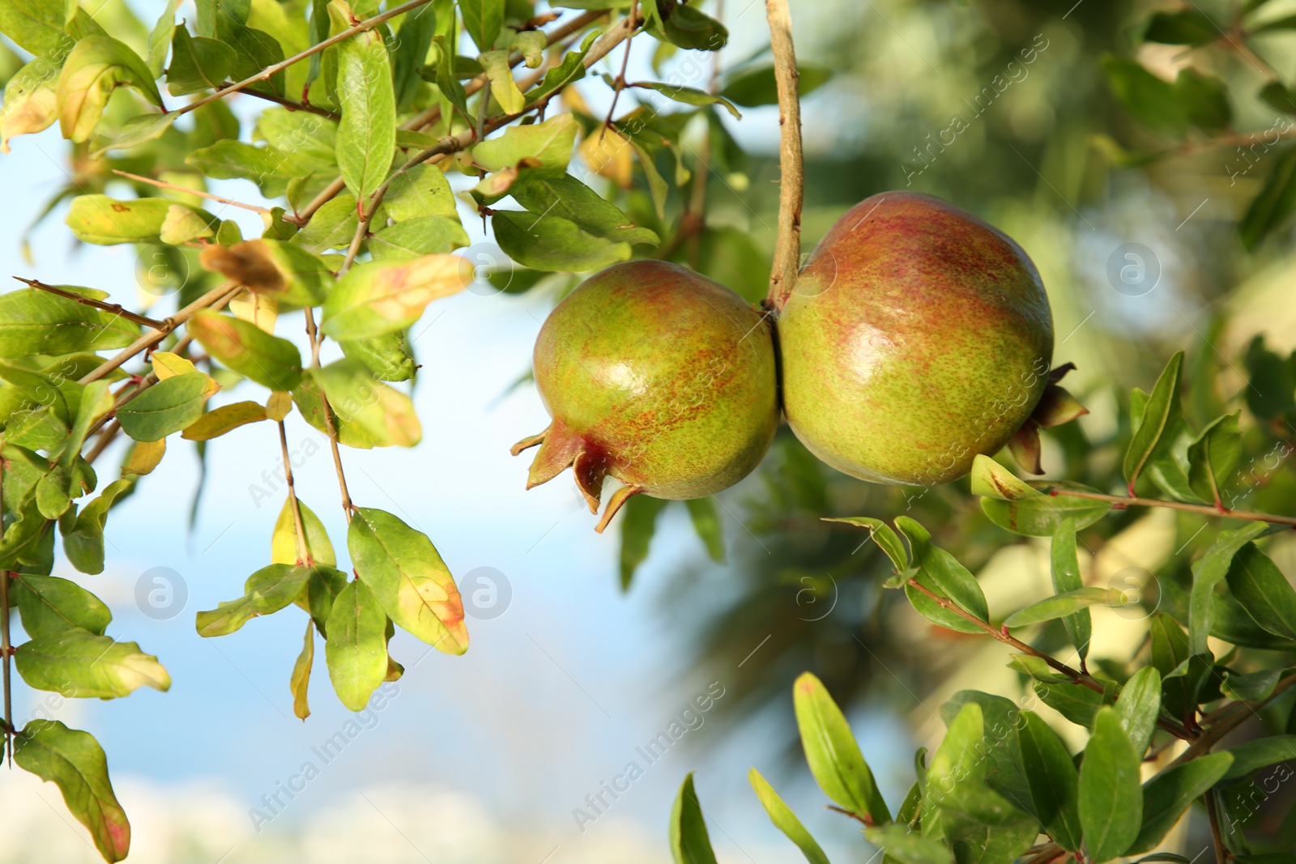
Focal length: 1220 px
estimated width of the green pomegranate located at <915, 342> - 82 millimetres
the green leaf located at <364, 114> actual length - 44 millimetres
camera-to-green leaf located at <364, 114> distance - 312 millimetres
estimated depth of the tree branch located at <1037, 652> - 338 millimetres
